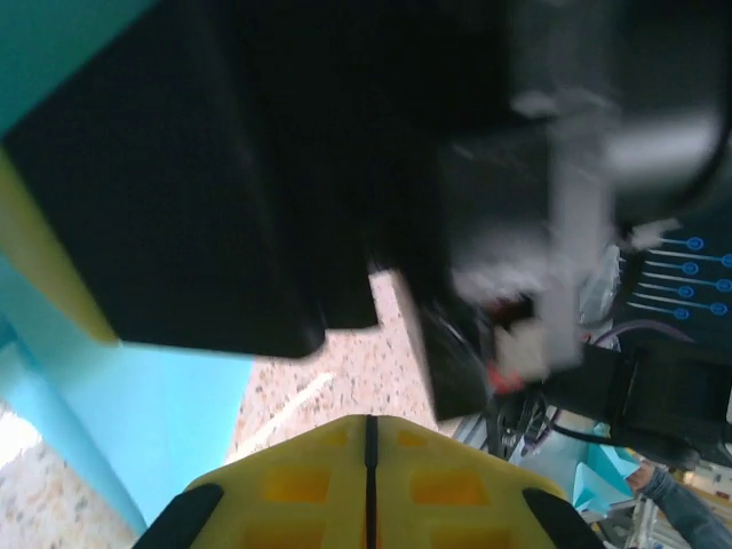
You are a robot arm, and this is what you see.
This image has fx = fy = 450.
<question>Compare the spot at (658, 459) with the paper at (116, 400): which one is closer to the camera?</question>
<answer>The paper at (116, 400) is closer to the camera.</answer>
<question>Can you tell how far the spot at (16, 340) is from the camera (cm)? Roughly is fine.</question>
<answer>The spot at (16, 340) sits about 10 cm away.</answer>
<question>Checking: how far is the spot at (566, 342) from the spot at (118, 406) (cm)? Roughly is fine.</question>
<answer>11 cm or so.</answer>
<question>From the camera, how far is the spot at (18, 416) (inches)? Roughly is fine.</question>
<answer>It's about 4 in away.</answer>
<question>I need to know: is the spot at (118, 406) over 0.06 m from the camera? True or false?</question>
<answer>true</answer>
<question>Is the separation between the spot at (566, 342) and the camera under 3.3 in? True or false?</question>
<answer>true</answer>
